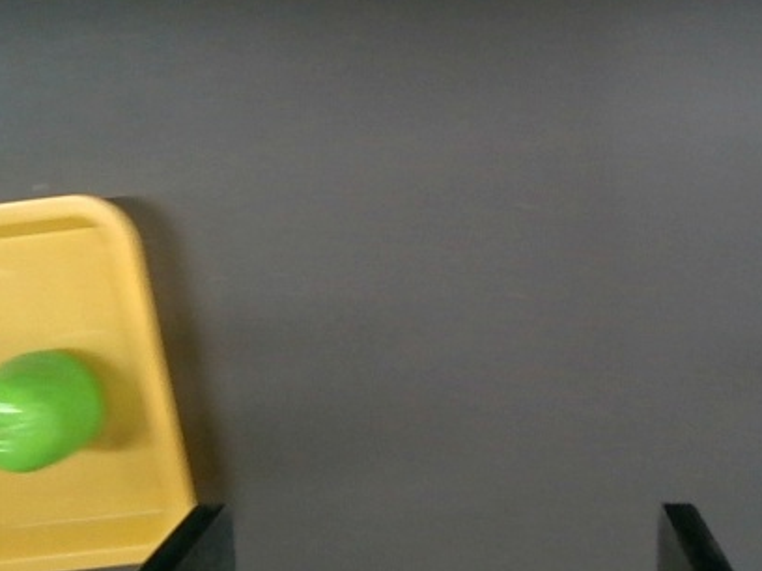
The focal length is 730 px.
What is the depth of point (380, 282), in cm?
50.4
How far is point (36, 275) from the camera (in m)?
0.497
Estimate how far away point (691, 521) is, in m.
0.136
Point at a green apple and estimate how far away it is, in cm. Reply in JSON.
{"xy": [36, 407], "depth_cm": 44.4}
